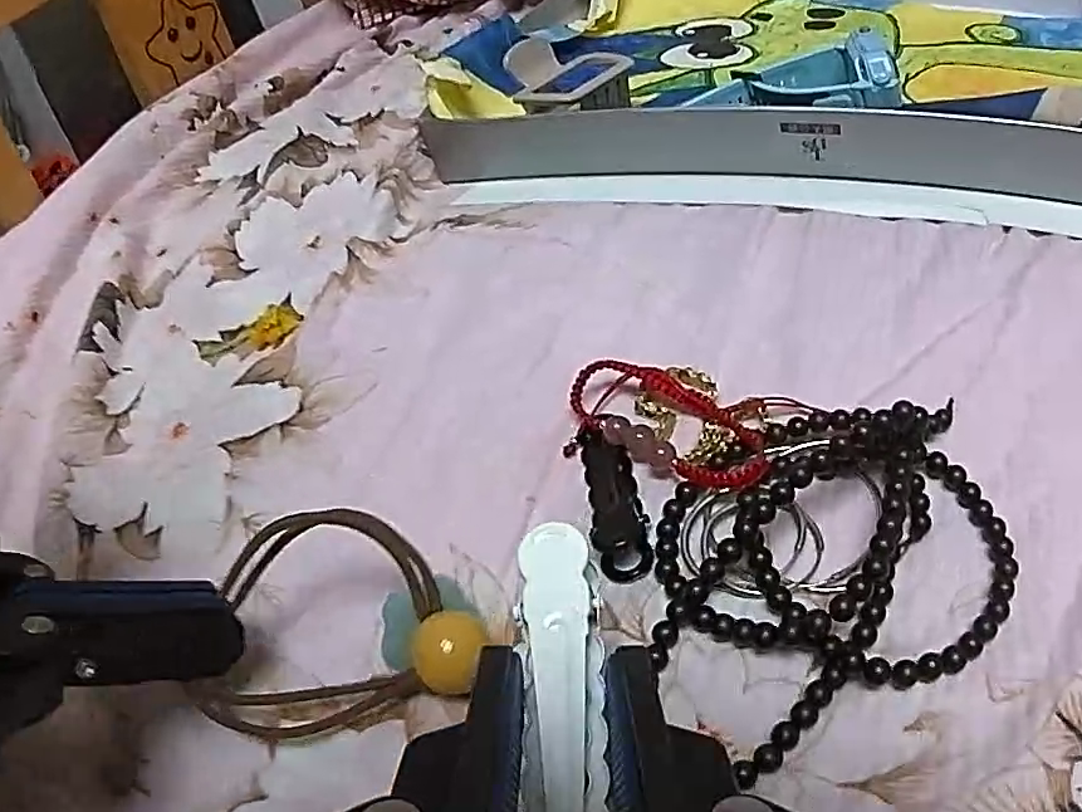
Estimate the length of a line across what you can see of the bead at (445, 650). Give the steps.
True size ≈ 1.9 cm
Opposite edges: (431, 692), (459, 612)
Apparent size = √((459 - 431)² + (692 - 612)²) = 85 px
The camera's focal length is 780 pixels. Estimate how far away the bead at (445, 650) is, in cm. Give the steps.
Depth = focal length × true size / apparent size = 780 × 1.9 / 85 = 17.4 cm
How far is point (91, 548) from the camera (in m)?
0.223
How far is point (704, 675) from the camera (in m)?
0.160
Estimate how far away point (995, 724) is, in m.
0.131
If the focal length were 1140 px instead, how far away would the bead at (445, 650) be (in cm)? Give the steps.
Depth = focal length × true size / apparent size = 1140 × 1.9 / 85 = 25.5 cm
